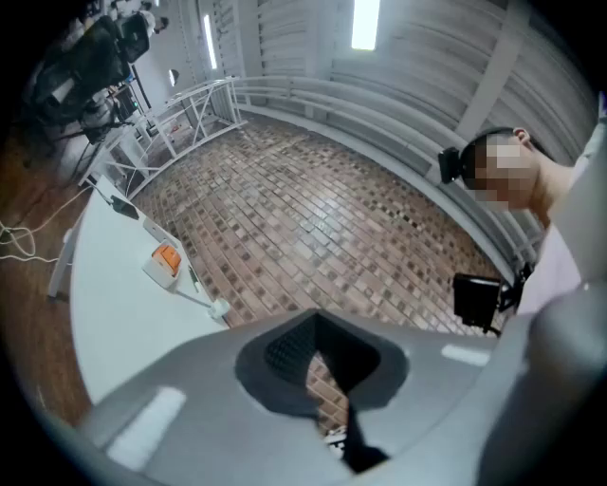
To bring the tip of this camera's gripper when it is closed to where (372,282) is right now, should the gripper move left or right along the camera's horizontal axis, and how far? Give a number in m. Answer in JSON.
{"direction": "right", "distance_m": 0.324}

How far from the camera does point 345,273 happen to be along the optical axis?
698 millimetres

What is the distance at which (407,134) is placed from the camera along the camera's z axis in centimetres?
95.0

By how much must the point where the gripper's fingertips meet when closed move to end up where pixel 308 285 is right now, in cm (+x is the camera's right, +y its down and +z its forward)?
(0.2, 15.9, 56.9)

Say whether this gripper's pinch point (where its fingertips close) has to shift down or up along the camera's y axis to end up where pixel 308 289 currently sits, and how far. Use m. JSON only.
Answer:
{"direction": "down", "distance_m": 0.175}

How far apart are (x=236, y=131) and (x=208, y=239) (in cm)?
160.3

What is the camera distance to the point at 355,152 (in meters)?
1.195

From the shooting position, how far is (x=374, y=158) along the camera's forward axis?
3.682ft

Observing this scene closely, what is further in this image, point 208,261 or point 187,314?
point 208,261

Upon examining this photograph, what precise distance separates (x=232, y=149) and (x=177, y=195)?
717mm

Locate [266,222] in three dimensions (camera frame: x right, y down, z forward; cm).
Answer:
(-23.9, -11.6, 84.0)

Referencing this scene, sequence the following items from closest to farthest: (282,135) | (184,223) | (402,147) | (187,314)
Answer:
(187,314)
(184,223)
(402,147)
(282,135)

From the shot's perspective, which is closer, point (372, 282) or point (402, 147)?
point (372, 282)

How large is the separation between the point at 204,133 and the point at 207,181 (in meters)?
1.025

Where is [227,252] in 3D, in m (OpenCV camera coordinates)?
(-0.452, 0.059, 0.751)

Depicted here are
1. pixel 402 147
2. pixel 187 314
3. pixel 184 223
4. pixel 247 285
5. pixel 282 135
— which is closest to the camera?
pixel 187 314

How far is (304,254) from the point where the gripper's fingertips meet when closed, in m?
0.640

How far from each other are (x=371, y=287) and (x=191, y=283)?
0.899 metres

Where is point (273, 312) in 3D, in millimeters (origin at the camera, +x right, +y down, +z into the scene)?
(-154, 332, 620)

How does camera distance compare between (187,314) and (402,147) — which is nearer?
(187,314)

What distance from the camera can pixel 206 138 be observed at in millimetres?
1375

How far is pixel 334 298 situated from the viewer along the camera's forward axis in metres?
0.647

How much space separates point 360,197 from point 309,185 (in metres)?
0.367

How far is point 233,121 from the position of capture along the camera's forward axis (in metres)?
1.516

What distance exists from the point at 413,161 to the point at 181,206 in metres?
2.051

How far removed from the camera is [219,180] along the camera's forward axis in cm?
102.5

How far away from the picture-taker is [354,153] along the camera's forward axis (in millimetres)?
1183
